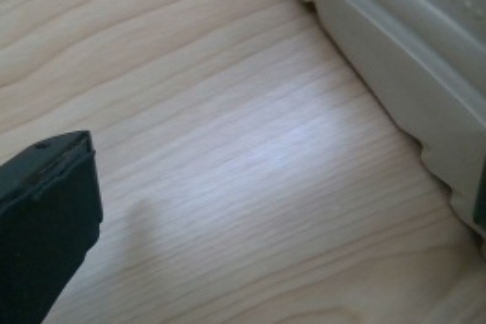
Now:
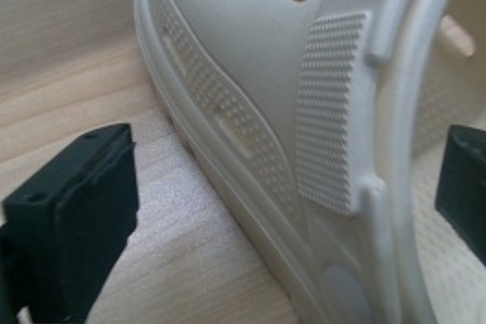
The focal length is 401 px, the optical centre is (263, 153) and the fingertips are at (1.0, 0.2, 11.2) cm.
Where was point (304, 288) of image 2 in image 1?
[477, 118]
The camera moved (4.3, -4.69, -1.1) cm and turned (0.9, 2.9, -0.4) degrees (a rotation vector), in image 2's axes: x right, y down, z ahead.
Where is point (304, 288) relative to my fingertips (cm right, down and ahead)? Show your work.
Match in image 1: (477, 118)
Lens distortion: small
Without the rotation = (477, 118) rotated by (-0.9, -2.9, 0.4) degrees = (452, 127)
Disparity in y = 127 − 288 = -161 px
Pixels from centre = 127 − 153 = -26 px
Depth = (focal length × move down − pixels from centre × move ahead) / disparity = (401 × (-4.69) − (-26) × (-1.1)) / (-161) = (-1880.69 − 28.6) / (-161) = -1909.29 / (-161) = 11.9 cm
Right of the camera = (x − centre x) × depth / focal length = (304 − 263) × 11.9 / 401 = 1.2 cm
Down from the camera = (y − centre y) × depth / focal length = (288 − 153) × 11.9 / 401 = 4.0 cm
From the fingertips = (right, down, depth) − fingertips = (1.2, 4.0, 11.9) − (1.0, 0.2, 11.2) = (0.2, 3.8, 0.7) cm
Is that point where the fingertips would close? no
